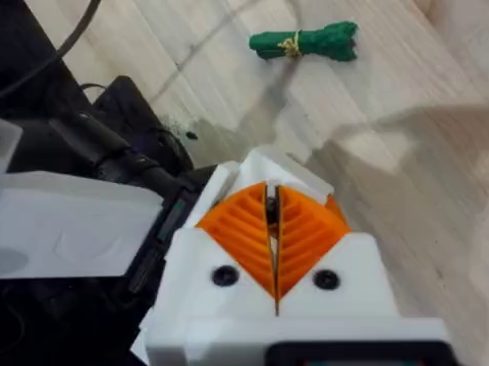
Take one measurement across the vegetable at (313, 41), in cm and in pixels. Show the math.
True span ~ 10.1 cm
Endpoints: (248, 41), (355, 41)
Span in pixels = 355 - 248 = 107 px
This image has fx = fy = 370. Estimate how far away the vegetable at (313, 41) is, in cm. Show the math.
Depth = focal length * true span / span in pixels = 370 * 10.1 / 107 = 34.9 cm
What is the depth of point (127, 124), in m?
0.445
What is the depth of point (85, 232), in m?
0.203
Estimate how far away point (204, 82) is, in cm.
41.7
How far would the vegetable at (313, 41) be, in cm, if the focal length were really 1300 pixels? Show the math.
Depth = focal length * true span / span in pixels = 1300 * 10.1 / 107 = 122.7 cm
